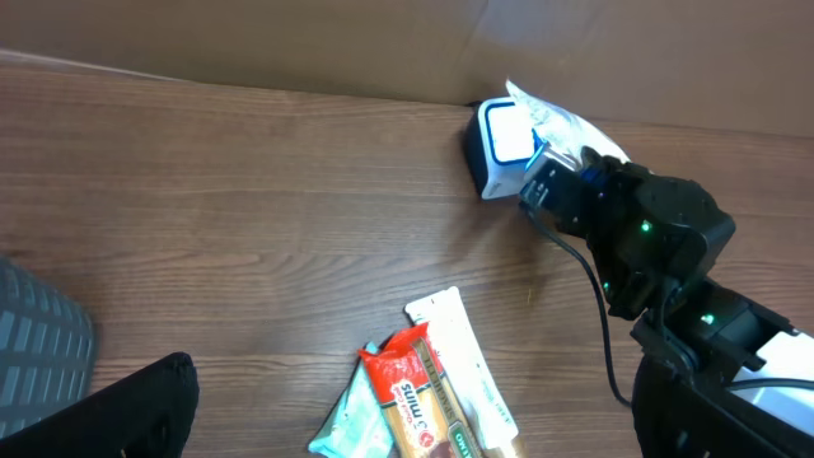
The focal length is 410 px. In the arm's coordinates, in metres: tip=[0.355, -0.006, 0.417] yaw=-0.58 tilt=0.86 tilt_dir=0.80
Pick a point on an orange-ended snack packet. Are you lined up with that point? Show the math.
Orange-ended snack packet: pixel (422, 411)
Going straight down, the gripper lands at: (327, 391)
Error right in the picture ≈ 0.104 m
Error up in the picture ≈ -0.019 m
Picture right, in the arm's axes = (cos(yaw), sin(yaw)) = (cos(-0.58), sin(-0.58)) = (0.836, -0.548)
Picture up, in the arm's axes = (-sin(yaw), cos(yaw)) = (0.548, 0.836)
Move = error right · picture right + error up · picture up = 0.104 · (0.836, -0.548) + (-0.019) · (0.548, 0.836) = (0.077, -0.073) m
New position = tip + move = (0.355, -0.006) + (0.077, -0.073) = (0.432, -0.079) m
Length of the move = √(0.077² + (-0.073)²) = 0.106 m
Lined up (within 0.02 m)? 0.106 ≥ 0.02, so no
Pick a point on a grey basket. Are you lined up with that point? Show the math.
Grey basket: pixel (46, 328)
Going straight down, the gripper lands at: (327, 391)
Error right in the picture ≈ -0.247 m
Error up in the picture ≈ 0.045 m
Picture right, in the arm's axes = (cos(yaw), sin(yaw)) = (cos(-0.58), sin(-0.58)) = (0.836, -0.548)
Picture up, in the arm's axes = (-sin(yaw), cos(yaw)) = (0.548, 0.836)
Move = error right · picture right + error up · picture up = -0.247 · (0.836, -0.548) + 0.045 · (0.548, 0.836) = (-0.182, 0.173) m
New position = tip + move = (0.355, -0.006) + (-0.182, 0.173) = (0.173, 0.167) m
Length of the move = √((-0.182)² + 0.173²) = 0.251 m
Lined up (within 0.02 m)? 0.251 ≥ 0.02, so no
